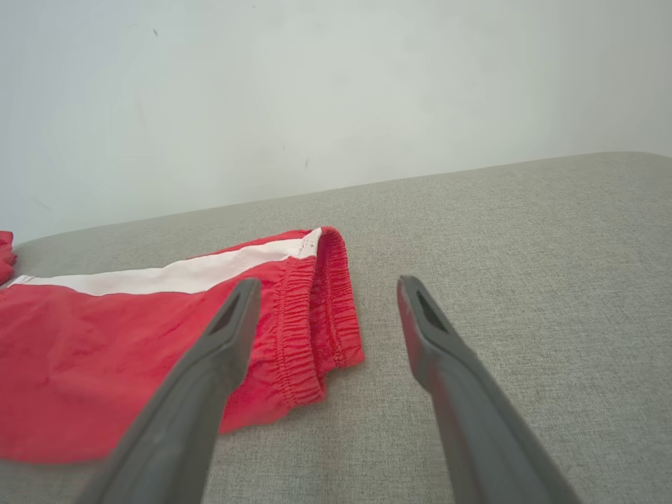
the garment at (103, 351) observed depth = 23.3 cm.
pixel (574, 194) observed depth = 33.3 cm.
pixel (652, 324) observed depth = 19.0 cm.
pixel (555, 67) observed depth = 52.3 cm.
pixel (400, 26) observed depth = 52.4 cm.
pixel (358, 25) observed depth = 52.9 cm.
